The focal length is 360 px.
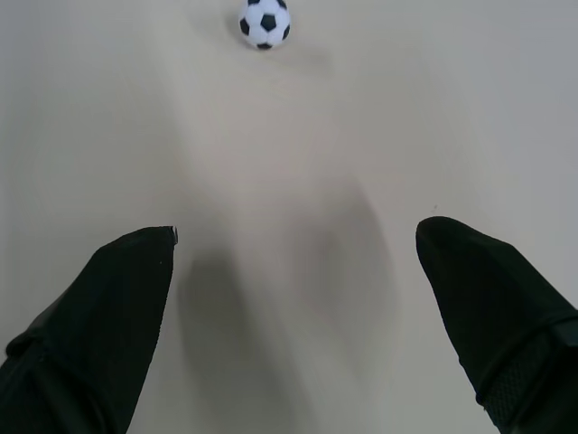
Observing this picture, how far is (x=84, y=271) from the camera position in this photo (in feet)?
0.223

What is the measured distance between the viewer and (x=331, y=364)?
0.114 metres

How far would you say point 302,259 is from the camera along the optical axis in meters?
0.126

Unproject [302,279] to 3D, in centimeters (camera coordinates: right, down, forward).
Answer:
(0.6, 2.2, 12.3)

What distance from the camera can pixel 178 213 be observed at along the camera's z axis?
0.124 meters

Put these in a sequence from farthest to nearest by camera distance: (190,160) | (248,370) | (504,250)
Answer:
1. (190,160)
2. (248,370)
3. (504,250)

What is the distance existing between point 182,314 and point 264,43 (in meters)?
0.117

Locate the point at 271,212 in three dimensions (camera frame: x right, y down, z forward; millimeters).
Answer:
(-5, -1, 131)

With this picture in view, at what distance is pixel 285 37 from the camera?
15.9cm

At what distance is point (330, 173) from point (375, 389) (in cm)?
7.9

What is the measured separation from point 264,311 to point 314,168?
6.0 cm

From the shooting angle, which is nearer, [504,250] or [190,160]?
[504,250]

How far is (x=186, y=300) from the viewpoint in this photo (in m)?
0.112

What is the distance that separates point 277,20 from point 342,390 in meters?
0.145

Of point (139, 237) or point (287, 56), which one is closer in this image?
point (139, 237)

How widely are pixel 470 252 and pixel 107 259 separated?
75 millimetres

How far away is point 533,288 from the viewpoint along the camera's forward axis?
0.208 ft

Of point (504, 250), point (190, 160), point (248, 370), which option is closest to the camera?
point (504, 250)

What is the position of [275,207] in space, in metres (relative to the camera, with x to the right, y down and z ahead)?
(-0.003, -0.003, 0.132)

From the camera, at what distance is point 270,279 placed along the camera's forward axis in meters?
0.121

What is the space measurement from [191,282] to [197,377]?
0.094 feet

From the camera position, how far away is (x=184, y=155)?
135 millimetres

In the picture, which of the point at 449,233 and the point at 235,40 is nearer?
the point at 449,233
